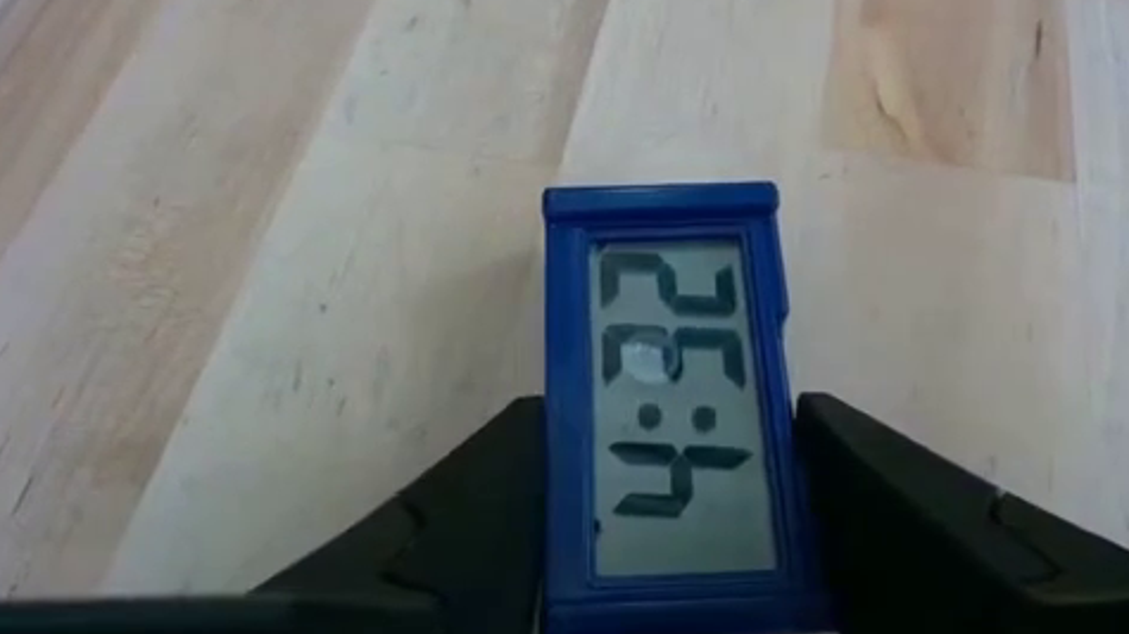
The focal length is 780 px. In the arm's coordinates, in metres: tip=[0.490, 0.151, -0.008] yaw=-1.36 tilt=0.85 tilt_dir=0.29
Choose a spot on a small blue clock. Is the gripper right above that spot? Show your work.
Small blue clock: pixel (666, 414)
Where the gripper would land: (692, 444)
Error right in the image ~ -0.003 m
Error up in the image ~ 0.000 m
Image right, in the arm's axes = (cos(yaw), sin(yaw)) = (cos(-1.36), sin(-1.36)) = (0.209, -0.978)
Image up, in the arm's axes = (-sin(yaw), cos(yaw)) = (0.978, 0.209)
Move = error right * image right + error up * image up = -0.003 * (0.209, -0.978) + 0.000 * (0.978, 0.209) = (-0.001, 0.003) m
Target = tip + move = (0.490, 0.151) + (-0.001, 0.003) = (0.489, 0.154) m
Distance to move = sqrt((-0.001)**2 + 0.003**2) = 0.003 m
Lined up (within 0.02 m)? 0.003 < 0.02, so yes
